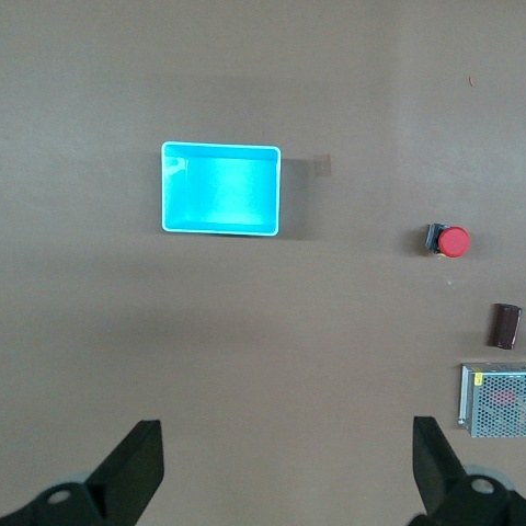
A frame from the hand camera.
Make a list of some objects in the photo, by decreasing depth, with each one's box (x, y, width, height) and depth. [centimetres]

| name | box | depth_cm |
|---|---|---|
| black cylindrical capacitor | [490, 304, 32, 46] | 59.7 |
| blue plastic tray | [162, 141, 119, 95] | 58.3 |
| red push button | [438, 226, 32, 32] | 52.3 |

